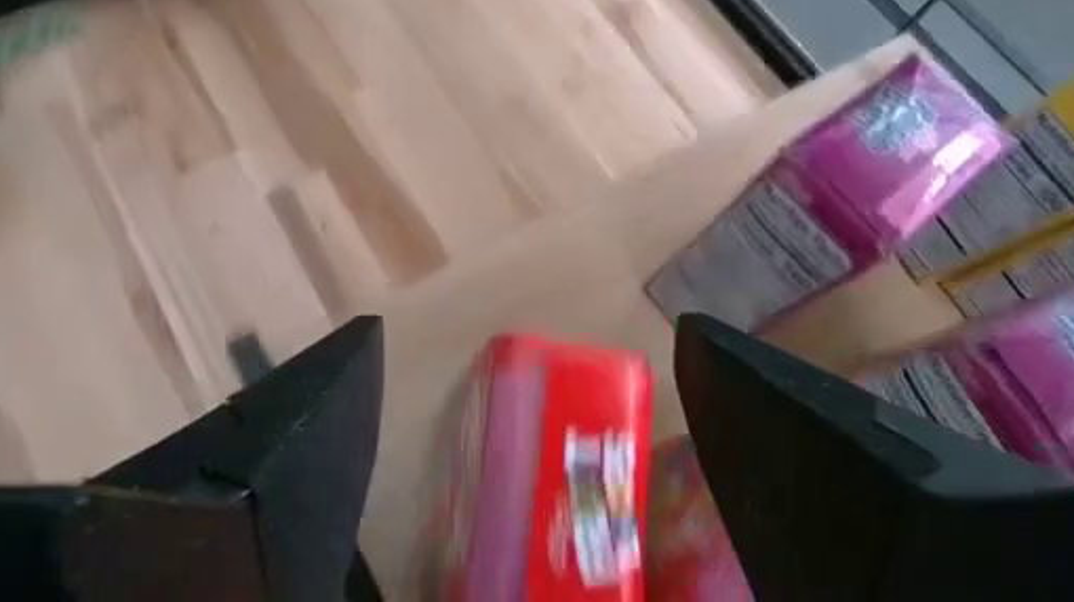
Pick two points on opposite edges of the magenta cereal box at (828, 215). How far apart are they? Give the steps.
Actual span ≈ 4.0 cm
Opposite edges: (778, 157), (870, 264)
Apparent span = √((870 - 778)² + (264 - 157)²) = 141 px
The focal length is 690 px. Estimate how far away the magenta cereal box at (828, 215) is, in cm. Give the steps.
Distance = focal length × actual span / apparent span = 690 × 4.0 / 141 = 19.6 cm
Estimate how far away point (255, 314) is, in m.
0.429
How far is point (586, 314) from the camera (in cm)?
29.6
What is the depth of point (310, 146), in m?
0.485
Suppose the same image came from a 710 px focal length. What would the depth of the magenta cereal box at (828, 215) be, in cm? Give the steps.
Distance = focal length × actual span / apparent span = 710 × 4.0 / 141 = 20.1 cm
